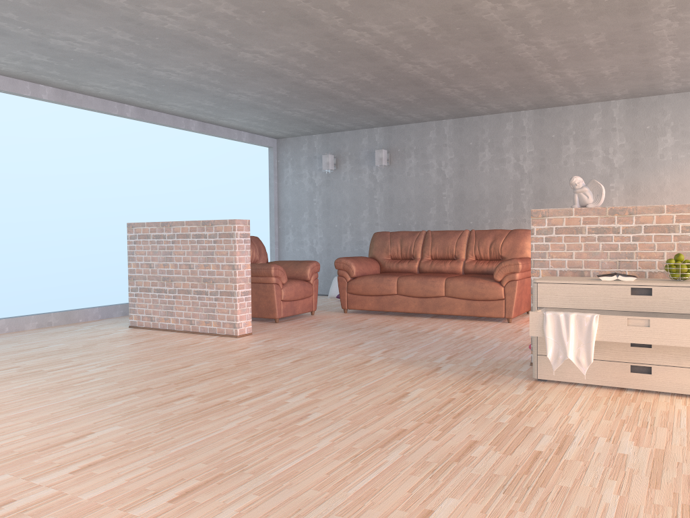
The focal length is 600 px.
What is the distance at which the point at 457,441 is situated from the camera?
2.56m

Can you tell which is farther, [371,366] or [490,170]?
[490,170]

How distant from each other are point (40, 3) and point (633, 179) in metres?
6.24

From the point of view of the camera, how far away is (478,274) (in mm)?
6787

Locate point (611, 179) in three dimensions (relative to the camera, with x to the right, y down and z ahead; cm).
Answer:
(317, -95, 711)

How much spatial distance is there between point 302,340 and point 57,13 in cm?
308

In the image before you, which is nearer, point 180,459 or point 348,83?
point 180,459

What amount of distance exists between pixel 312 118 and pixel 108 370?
4.81 m

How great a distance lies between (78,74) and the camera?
18.7 ft

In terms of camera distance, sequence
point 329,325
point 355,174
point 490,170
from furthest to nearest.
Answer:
point 355,174 > point 490,170 > point 329,325

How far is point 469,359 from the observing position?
14.1 ft

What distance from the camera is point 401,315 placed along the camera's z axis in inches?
266

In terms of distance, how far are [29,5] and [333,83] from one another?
2942mm

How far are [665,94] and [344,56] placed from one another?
3970 mm

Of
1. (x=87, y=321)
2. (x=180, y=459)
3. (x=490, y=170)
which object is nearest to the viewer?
(x=180, y=459)

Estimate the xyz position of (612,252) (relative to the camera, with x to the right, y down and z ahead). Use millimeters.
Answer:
(1694, -40, 3779)

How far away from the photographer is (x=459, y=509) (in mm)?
1921

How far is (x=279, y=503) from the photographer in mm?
1980

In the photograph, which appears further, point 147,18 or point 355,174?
point 355,174

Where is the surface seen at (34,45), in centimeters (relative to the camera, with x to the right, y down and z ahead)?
(-253, -173, 486)

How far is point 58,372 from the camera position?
400 centimetres

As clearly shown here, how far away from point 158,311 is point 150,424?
313cm

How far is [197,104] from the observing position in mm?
7049
